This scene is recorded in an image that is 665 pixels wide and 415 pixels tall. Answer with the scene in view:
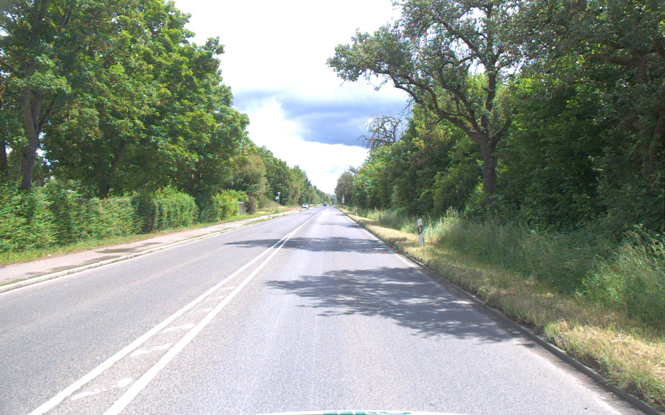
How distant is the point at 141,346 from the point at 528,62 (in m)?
6.59

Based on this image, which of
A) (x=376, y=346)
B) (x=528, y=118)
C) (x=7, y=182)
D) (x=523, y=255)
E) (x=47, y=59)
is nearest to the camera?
(x=376, y=346)

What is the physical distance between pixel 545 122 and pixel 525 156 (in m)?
5.10

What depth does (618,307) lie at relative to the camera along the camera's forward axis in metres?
8.30

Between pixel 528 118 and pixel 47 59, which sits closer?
pixel 528 118

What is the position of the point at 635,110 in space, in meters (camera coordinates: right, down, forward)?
(5.73, -1.72, 10.79)

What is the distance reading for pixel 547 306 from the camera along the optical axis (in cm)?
730

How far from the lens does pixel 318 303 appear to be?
29.2ft

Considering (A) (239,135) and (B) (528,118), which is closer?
(B) (528,118)

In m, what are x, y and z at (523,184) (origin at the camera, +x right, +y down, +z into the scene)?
(6.57, -0.65, 19.80)

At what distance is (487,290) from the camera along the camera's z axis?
29.4 feet

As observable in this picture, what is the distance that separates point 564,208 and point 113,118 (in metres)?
20.1

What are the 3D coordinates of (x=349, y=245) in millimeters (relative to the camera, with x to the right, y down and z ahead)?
(456, 1507, 21307)

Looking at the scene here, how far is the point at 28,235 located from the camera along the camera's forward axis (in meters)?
18.1

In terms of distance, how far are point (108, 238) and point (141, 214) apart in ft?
14.0

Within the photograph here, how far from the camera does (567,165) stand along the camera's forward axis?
14.7 m

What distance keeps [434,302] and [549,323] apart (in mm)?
2794

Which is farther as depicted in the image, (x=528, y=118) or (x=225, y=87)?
(x=225, y=87)

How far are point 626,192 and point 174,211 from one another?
1155 inches

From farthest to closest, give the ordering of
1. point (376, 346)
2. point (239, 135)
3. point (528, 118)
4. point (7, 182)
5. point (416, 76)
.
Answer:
point (239, 135) > point (416, 76) > point (7, 182) > point (528, 118) > point (376, 346)

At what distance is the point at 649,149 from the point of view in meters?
11.5

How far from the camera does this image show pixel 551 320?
21.5ft

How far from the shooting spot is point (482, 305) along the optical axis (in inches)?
342
